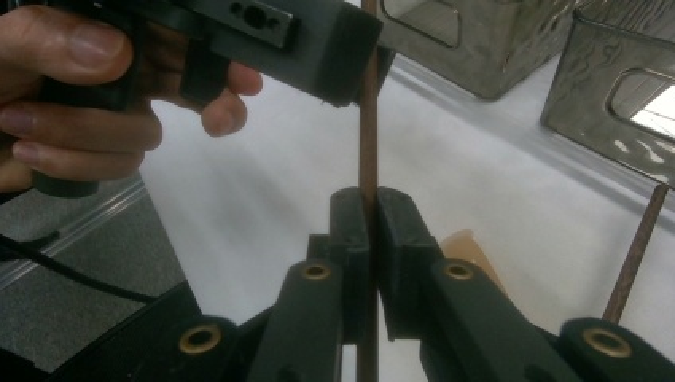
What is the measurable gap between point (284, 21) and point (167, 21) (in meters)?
0.032

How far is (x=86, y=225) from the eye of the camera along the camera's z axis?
1.182 metres

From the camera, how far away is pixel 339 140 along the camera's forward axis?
10.35 inches

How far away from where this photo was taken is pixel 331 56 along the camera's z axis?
8.8 cm

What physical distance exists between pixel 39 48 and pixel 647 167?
11.06 inches

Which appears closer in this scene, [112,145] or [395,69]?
[112,145]

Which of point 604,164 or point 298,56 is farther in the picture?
point 604,164

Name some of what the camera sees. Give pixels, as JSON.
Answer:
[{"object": "long brown chopstick", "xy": [368, 136]}]

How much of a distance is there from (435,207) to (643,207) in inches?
4.35

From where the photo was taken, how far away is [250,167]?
0.869 feet

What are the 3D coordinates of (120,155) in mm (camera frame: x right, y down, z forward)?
(-97, -16, 154)

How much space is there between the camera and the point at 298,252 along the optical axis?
214 mm

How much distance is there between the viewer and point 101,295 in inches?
39.82

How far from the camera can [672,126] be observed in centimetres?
16.9

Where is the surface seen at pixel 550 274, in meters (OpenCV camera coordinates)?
(0.110, 0.043, 0.178)

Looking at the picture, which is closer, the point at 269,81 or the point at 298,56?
the point at 298,56

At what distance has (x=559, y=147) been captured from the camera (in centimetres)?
22.1

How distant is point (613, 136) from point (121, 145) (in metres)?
0.255
